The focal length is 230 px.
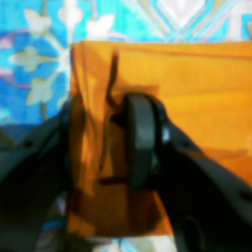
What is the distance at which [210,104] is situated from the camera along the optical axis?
0.401 feet

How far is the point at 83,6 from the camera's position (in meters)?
0.12

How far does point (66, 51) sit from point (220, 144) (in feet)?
0.32

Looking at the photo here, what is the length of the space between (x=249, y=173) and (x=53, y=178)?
105 mm

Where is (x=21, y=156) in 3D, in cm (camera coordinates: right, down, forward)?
(-3.6, 1.0, 7.6)

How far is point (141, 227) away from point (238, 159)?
6.5cm

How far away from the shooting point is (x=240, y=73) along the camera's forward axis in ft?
0.39

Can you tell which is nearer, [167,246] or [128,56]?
[128,56]

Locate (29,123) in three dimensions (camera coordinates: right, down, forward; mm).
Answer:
(-52, -1, 120)

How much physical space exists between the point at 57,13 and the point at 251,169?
13.6 centimetres

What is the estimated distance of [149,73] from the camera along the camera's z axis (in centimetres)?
10.9

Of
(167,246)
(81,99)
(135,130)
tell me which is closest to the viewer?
(135,130)

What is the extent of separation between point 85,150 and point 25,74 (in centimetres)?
5.3

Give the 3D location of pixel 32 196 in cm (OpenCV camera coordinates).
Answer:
(-3.3, 2.5, 7.8)

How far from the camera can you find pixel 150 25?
0.421 feet

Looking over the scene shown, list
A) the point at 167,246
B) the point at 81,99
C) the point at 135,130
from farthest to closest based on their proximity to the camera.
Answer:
the point at 167,246 > the point at 81,99 > the point at 135,130

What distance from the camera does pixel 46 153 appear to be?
0.267 feet

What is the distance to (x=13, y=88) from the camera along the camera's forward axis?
118 mm

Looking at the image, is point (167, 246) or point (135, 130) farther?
point (167, 246)

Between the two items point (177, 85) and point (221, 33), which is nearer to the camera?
point (177, 85)

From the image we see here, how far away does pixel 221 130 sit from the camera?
0.12m

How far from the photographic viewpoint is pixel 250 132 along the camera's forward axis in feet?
0.41

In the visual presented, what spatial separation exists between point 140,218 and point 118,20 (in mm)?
107
